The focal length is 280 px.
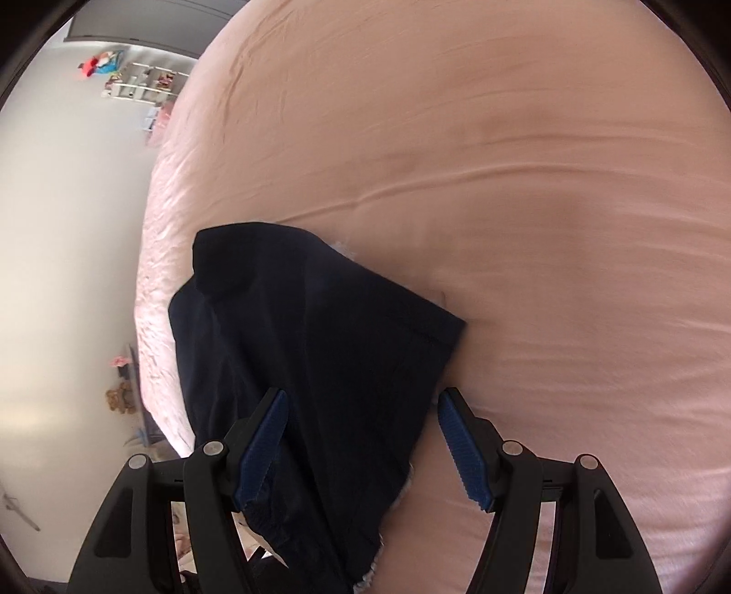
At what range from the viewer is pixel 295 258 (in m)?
0.179

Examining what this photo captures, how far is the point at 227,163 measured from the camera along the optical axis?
27.2 centimetres

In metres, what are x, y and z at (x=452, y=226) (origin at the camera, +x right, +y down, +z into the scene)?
(0.042, -0.042, 0.123)

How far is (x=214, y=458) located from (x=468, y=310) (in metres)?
0.115

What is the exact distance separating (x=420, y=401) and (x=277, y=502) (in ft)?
0.495

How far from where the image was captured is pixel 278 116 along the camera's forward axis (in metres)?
0.210

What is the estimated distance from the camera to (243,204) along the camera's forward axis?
24.1 cm

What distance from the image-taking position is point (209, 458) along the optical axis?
0.065 m

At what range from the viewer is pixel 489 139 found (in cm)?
10.6

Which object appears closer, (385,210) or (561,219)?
(561,219)

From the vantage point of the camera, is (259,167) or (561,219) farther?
(259,167)

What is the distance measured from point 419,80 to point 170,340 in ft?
1.663

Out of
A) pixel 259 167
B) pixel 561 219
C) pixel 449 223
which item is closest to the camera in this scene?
pixel 561 219

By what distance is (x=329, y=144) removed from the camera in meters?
0.170

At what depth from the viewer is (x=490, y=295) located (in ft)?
0.373

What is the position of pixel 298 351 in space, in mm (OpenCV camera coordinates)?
(-43, 23, 175)

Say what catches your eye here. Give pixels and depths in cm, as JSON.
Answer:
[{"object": "shorts", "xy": [315, 366], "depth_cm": 15.5}]

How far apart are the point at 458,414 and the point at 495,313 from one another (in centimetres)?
4.8
